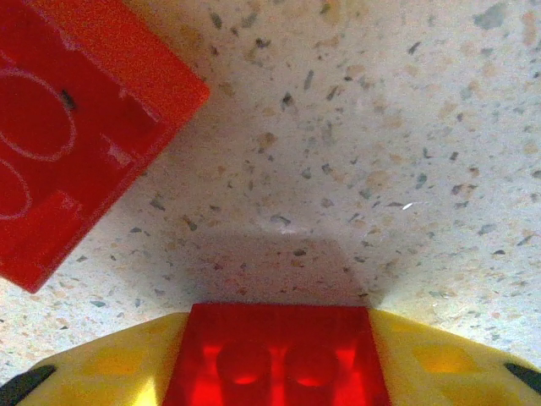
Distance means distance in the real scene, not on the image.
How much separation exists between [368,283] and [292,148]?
4.2cm

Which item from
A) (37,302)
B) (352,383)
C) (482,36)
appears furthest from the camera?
(37,302)

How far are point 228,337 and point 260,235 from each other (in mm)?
27

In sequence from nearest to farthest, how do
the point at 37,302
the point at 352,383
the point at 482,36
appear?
the point at 482,36 → the point at 352,383 → the point at 37,302

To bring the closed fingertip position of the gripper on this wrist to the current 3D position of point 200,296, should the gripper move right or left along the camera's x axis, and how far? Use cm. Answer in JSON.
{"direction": "left", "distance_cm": 2.1}

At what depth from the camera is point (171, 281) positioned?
0.091m

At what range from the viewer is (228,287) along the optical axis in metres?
0.090

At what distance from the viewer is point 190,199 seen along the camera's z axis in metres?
0.076

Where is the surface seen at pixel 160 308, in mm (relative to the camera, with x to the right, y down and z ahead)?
(-33, 30, 97)

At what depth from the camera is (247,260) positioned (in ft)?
0.276

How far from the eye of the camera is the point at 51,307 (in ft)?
0.333

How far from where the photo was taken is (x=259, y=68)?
0.060 m

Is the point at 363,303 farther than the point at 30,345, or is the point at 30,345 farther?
the point at 30,345

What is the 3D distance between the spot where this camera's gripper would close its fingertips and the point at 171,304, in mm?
31

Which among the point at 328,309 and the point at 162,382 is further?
the point at 328,309

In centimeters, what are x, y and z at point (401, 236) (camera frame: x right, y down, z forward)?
(3.0, 0.7, 7.7)

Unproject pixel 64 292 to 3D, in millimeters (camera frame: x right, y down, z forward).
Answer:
(-61, 25, 97)

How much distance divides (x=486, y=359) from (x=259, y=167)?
5.9 cm

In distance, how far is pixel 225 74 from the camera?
61 millimetres

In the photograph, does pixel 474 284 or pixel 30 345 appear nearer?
pixel 474 284

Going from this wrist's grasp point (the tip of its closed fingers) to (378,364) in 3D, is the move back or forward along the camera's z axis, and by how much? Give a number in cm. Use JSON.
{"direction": "back", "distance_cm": 2.0}

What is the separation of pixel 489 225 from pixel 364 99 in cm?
4.1

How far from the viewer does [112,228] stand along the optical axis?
0.271ft

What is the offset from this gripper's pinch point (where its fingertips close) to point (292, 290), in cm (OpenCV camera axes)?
(0.4, -1.2, -0.4)

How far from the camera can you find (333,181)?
0.071 metres

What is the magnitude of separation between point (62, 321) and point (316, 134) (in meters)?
0.099
